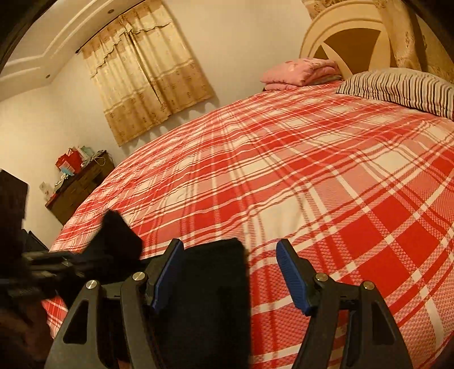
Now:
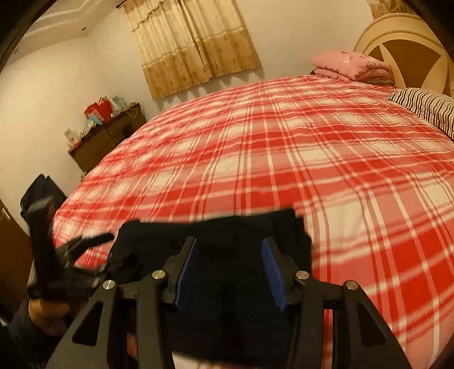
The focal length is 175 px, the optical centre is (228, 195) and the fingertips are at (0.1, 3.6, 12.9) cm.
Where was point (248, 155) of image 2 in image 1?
[195, 182]
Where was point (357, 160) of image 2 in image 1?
[298, 159]
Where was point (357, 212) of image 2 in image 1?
[296, 207]
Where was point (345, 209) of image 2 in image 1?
[281, 207]
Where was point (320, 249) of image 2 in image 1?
[256, 254]
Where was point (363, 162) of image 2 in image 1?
[304, 159]
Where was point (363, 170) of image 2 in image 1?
[304, 166]
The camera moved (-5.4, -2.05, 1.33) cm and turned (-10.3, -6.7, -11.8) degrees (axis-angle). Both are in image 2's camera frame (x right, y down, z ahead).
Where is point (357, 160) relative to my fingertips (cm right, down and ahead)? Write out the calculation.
In image 1: (298, 159)
Lens distortion: too large to triangulate
Depth by eye ≈ 23.1 cm
Right of the camera ≈ 21.7 cm
Down from the camera ≈ -5.8 cm
Offset = (right, down, depth) − fingertips = (21.7, -5.8, 23.1) − (0.1, 3.6, 12.9) = (21.6, -9.4, 10.2) cm
Between the fingers? no
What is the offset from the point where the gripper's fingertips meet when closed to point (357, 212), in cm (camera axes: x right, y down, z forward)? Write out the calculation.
In image 1: (296, 207)
Lens distortion: too large to triangulate
Depth by eye ≈ 15.5 cm
Right of the camera ≈ 14.4 cm
Down from the camera ≈ 1.9 cm
Offset = (right, down, depth) − fingertips = (14.4, 1.9, 15.5) − (0.1, 3.6, 12.9) = (14.3, -1.7, 2.6) cm
Between the fingers? no
